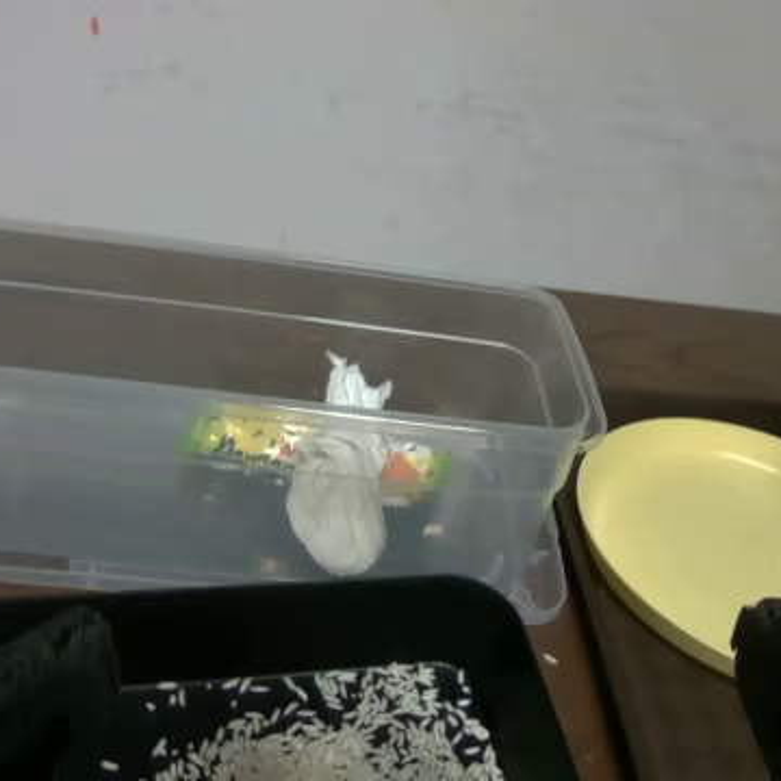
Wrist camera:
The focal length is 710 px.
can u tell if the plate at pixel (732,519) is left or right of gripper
right
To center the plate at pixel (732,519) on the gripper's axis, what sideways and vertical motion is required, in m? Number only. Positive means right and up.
[0.168, -0.156]
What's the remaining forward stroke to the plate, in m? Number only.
0.239
